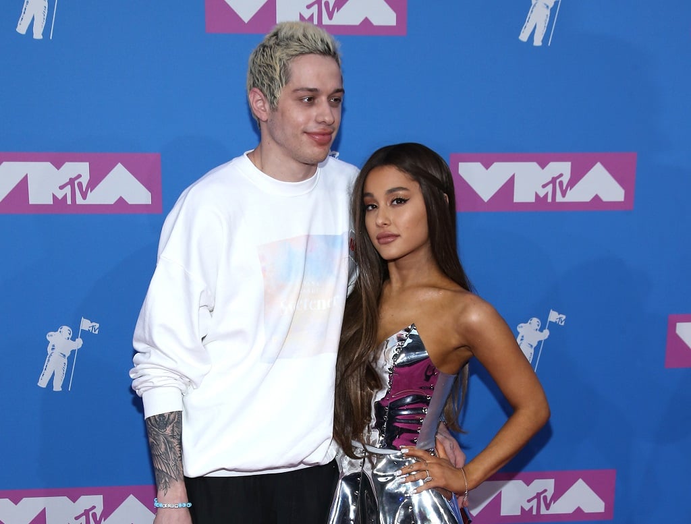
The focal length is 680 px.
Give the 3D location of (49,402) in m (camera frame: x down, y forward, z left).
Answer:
(0.50, 2.44, 1.06)

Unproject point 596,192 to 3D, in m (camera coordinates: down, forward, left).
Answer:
(-0.25, 2.49, -0.92)

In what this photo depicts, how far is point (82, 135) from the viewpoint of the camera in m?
2.29

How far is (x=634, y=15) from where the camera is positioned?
2.41 metres

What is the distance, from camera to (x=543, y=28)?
2.38 meters

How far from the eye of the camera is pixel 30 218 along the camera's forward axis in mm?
2324

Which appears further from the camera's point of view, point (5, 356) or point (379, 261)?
point (5, 356)

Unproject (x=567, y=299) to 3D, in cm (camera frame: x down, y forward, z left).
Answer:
(14, 256, -83)

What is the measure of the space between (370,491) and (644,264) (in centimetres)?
143

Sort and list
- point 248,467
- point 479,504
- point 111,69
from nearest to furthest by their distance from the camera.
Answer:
point 248,467, point 111,69, point 479,504

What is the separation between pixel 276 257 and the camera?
176 centimetres

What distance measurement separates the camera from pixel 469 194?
246 centimetres

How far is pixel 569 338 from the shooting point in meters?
2.58

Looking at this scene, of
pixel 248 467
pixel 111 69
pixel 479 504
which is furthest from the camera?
pixel 479 504

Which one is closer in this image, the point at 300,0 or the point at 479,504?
the point at 300,0

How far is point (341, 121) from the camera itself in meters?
2.37

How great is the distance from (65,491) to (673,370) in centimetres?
234

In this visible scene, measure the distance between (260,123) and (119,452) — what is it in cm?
139

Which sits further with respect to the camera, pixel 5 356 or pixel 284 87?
pixel 5 356

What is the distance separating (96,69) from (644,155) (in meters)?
1.95

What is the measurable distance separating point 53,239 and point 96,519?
1057 mm

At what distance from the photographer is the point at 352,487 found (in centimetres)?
183

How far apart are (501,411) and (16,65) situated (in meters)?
2.11
